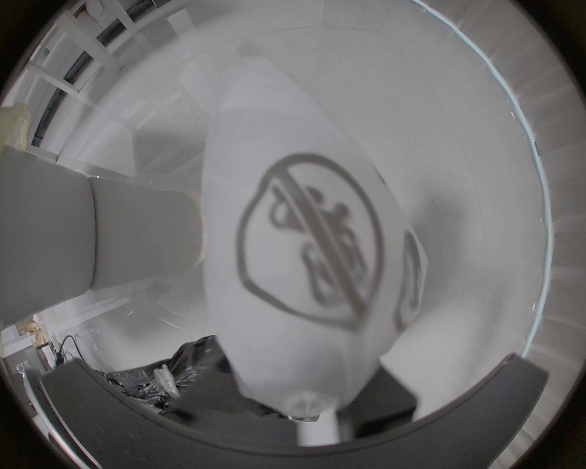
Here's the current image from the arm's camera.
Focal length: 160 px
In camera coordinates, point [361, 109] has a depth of 4.7 inches.
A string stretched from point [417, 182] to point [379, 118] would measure 2.8 inches.
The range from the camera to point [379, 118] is 4.7 inches.
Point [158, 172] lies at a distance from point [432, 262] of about 11.4 inches.
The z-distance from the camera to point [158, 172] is 4.9 inches.
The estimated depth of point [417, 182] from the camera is 4.7 inches.
